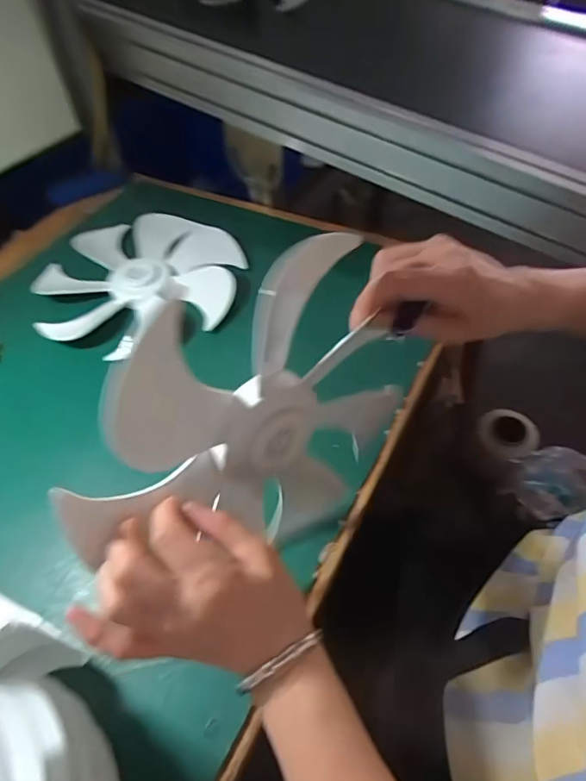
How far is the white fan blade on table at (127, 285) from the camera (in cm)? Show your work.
Edge pixels: (32, 283), (248, 267)
Actual size ≈ 30.3 cm
Apparent size = √((248 - 32)² + (283 - 267)²) = 217 px
Focal length ≈ 480 px
Depth = focal length · actual size / apparent size = 480 · 30.3 / 217 = 67.0 cm
